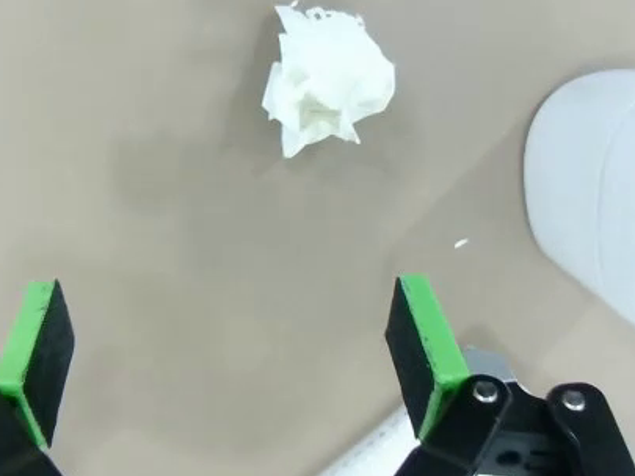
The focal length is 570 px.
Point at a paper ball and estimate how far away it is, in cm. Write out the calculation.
Position in the image: (328, 75)
Edge pixels: (322, 140), (340, 11)
Span in pixels = sqrt((340 - 322)**2 + (140 - 11)**2) = 130 px
True span ~ 7.3 cm
Distance = focal length * true span / span in pixels = 570 * 7.3 / 130 = 32.0 cm
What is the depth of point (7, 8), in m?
0.309
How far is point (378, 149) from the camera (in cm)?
33.1
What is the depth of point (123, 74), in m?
0.319
